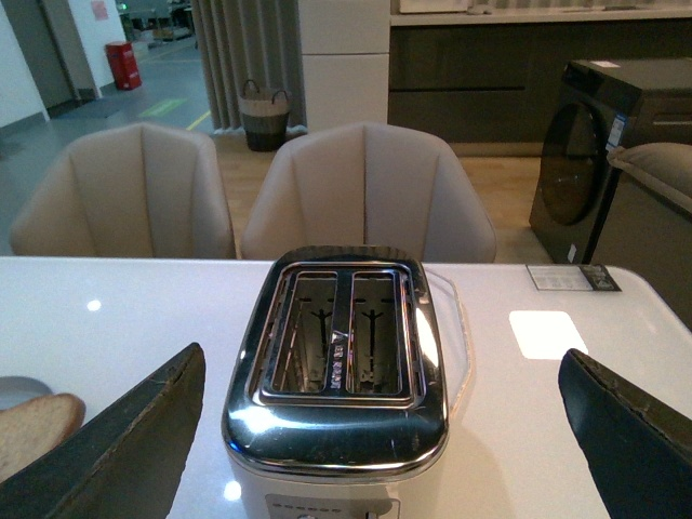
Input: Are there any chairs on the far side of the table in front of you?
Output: Yes, padded beige ones.
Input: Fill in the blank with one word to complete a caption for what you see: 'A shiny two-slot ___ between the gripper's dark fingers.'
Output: Toaster
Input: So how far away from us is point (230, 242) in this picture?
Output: It's about 89.5 centimeters away.
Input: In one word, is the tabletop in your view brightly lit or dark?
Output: Bright
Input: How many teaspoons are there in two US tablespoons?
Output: There are six teaspoons in two US tablespoons.
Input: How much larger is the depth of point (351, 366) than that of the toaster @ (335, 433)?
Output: Something like 5.8 centimeters.
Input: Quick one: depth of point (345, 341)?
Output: Close to 33.0 centimeters.
